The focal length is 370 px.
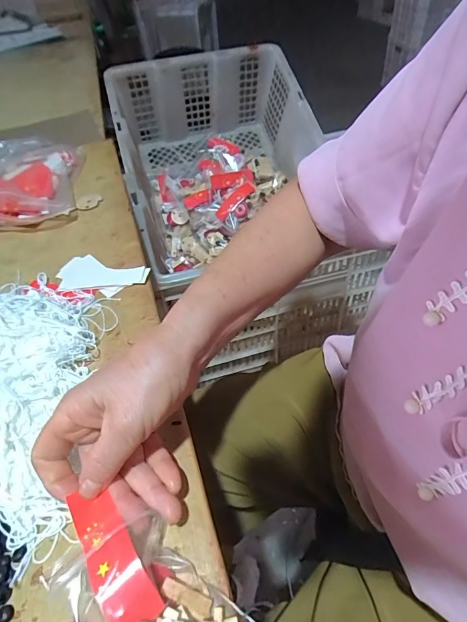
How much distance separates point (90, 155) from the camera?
62.8 centimetres

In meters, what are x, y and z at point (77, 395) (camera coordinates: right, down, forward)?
(-0.099, 0.054, 0.238)

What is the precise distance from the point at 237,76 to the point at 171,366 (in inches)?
27.93

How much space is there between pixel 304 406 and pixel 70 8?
1.00 metres

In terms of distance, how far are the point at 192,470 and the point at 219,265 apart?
15.9 cm

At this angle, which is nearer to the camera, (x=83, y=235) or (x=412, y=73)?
(x=412, y=73)

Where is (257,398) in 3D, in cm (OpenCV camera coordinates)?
(2.9, 10.4, 44.2)

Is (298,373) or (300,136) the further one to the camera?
(300,136)

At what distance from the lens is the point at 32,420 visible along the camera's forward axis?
0.29 m

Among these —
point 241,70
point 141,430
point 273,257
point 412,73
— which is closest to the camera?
point 141,430

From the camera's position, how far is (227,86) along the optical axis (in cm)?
75.3

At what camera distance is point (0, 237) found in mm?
507

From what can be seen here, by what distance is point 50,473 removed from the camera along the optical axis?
241mm

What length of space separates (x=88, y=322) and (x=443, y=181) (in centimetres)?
34.3

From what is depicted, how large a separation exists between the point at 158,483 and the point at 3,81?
3.400 ft

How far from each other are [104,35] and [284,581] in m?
1.96

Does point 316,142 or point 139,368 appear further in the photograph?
point 316,142

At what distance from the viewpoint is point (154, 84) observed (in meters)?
0.69

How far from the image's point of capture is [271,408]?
43.8 cm

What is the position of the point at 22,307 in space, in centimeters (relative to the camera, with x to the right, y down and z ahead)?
(-21.0, -0.4, 37.3)

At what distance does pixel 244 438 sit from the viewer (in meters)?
0.42

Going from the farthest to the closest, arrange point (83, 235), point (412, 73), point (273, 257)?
point (83, 235) → point (273, 257) → point (412, 73)

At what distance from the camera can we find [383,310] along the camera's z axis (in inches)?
11.58
